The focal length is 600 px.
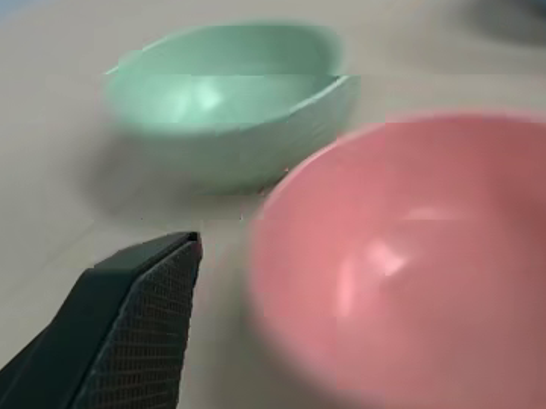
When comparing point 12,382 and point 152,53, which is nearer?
point 12,382

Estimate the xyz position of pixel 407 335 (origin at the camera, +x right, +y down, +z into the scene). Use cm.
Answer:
(5.1, 5.0, 22.3)

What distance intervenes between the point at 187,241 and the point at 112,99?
0.829 ft

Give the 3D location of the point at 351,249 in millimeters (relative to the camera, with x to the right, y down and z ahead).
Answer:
(33, 19, 248)

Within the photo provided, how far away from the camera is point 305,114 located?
0.273 m

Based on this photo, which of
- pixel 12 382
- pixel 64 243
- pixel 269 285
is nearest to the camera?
pixel 12 382

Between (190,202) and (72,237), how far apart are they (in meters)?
0.066

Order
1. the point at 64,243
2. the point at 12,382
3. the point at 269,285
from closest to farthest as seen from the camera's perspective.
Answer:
the point at 12,382 → the point at 269,285 → the point at 64,243

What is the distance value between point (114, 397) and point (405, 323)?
175 mm

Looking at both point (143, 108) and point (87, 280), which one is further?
point (143, 108)

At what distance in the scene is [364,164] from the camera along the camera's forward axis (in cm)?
24.9

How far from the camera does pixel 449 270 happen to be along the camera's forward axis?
0.782 feet

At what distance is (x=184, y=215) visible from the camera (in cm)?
31.6

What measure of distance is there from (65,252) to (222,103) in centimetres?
13.1

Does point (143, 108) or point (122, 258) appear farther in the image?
point (143, 108)

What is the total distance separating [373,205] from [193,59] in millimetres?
192

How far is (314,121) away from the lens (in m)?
0.279

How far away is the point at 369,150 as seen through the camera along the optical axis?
9.78 inches

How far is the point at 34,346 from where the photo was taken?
0.223 feet

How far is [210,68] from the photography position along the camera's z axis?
0.395 metres

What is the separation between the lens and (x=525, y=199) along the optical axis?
0.773ft

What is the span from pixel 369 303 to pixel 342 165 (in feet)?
0.188

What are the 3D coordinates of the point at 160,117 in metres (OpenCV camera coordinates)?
(-0.065, -0.051, 0.359)
